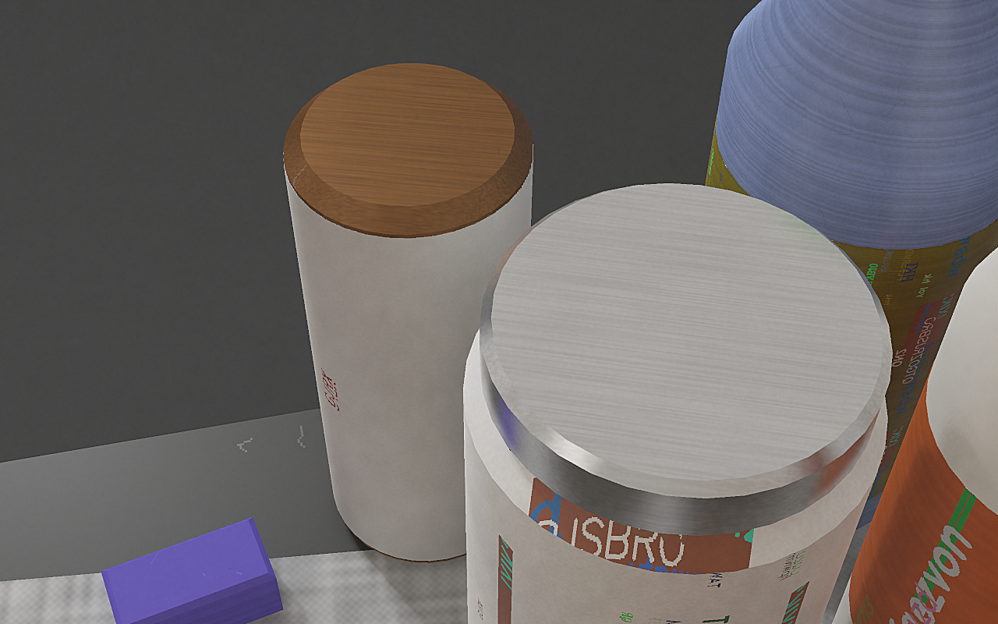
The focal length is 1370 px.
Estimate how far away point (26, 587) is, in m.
0.368
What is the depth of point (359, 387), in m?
0.316
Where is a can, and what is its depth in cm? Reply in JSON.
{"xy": [402, 283], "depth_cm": 28.5}
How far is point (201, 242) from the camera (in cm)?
129.8
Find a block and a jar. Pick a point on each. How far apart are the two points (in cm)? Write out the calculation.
Block: pixel (197, 581), depth ≈ 34.8 cm
Jar: pixel (670, 414), depth ≈ 22.4 cm
Offset in the image plane ≈ 11.6 cm
Depth offset = 34.8 - 22.4 = 12.4 cm
Total distance = sqrt(offset in the image plane^2 + depth offset^2) = sqrt(11.6^2 + 12.4^2) = 17.0 cm
